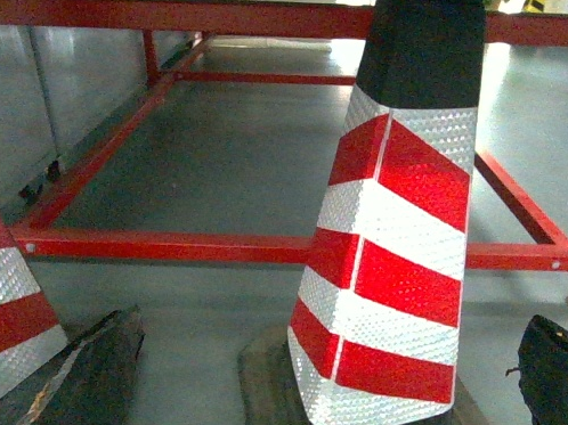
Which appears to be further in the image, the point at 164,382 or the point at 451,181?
the point at 164,382

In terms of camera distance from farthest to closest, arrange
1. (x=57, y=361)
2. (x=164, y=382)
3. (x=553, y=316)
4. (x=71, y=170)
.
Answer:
(x=71, y=170) > (x=553, y=316) > (x=164, y=382) > (x=57, y=361)

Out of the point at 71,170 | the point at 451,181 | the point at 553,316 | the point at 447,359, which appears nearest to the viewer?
the point at 451,181

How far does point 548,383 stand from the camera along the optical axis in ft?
0.288

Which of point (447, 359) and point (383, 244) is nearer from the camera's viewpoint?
point (383, 244)

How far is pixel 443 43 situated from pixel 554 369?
39.9 cm

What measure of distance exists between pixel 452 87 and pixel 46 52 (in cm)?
113.8

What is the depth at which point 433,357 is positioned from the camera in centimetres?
57.3

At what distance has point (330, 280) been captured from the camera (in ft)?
1.824

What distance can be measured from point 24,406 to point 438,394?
622mm

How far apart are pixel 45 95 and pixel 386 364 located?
1.124 metres

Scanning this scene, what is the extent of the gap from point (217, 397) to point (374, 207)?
458mm

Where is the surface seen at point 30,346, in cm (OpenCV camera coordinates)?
(-32.7, 17.4, 59.2)

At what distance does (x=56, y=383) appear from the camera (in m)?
0.072

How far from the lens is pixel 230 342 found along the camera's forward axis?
2.794 ft

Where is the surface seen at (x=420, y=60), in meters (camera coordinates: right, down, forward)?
(0.126, -0.141, 0.429)

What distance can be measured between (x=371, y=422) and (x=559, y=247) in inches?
22.95

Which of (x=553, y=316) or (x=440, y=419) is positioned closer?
(x=440, y=419)

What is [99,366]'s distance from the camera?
0.271 feet

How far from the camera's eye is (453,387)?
0.609 meters

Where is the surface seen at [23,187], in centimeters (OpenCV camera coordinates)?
(-64.4, -6.2, 115.1)

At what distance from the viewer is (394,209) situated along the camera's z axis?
1.564ft

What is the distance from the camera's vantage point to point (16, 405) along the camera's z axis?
0.068 meters
